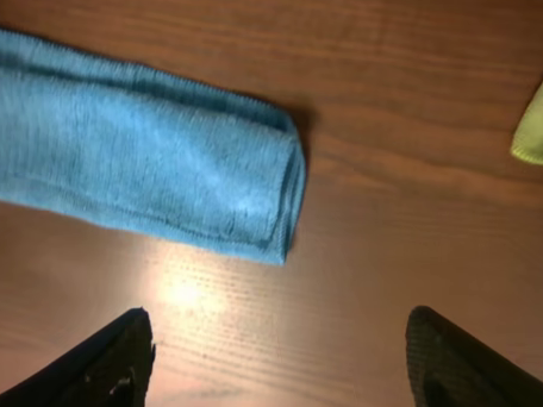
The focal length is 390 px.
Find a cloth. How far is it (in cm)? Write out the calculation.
Pixel: (45, 126)
Opposite edges: (73, 215), (111, 60)
Size in the image = √((111 - 73)² + (215 - 60)²) = 160 px
Actual size ≈ 11.7 cm
Distance from the camera = focal length · actual size / size in the image = 390 · 11.7 / 160 = 28.5 cm
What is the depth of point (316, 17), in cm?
24.3
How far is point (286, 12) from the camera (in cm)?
24.4
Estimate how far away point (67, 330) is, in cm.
31.5
